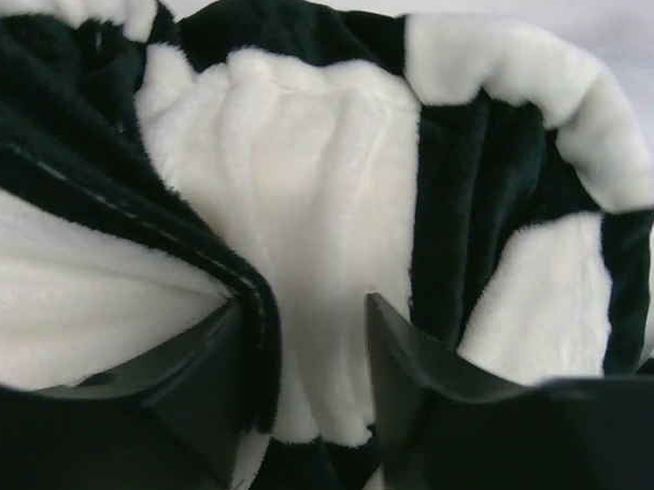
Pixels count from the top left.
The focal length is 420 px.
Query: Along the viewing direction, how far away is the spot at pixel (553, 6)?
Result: Around 43.7 centimeters
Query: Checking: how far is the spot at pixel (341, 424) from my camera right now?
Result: Around 13.5 centimeters
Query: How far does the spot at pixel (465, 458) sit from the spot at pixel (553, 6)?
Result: Around 51.9 centimeters
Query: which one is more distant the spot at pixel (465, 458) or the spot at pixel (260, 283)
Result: The spot at pixel (260, 283)
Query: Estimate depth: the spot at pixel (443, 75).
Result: Around 15.9 centimeters
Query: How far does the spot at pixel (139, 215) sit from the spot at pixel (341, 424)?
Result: Around 8.9 centimeters
